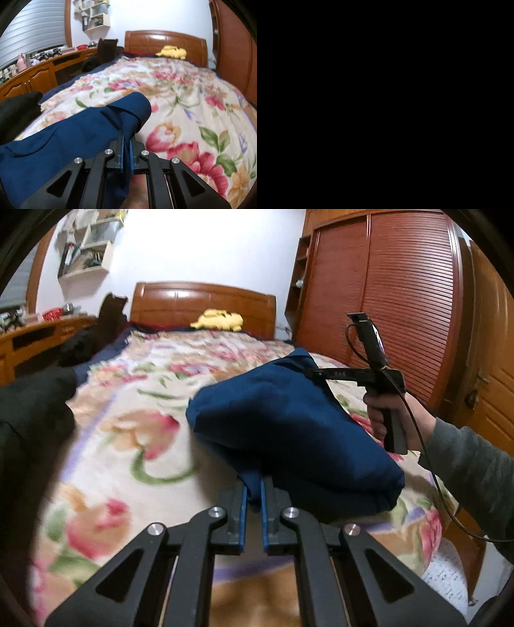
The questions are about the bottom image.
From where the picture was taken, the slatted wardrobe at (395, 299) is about 0.779 metres away.
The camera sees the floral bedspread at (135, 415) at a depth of 0.332 metres.
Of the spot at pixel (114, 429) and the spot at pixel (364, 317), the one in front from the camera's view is the spot at pixel (364, 317).
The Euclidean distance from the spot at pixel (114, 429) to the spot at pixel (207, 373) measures 0.355 metres.
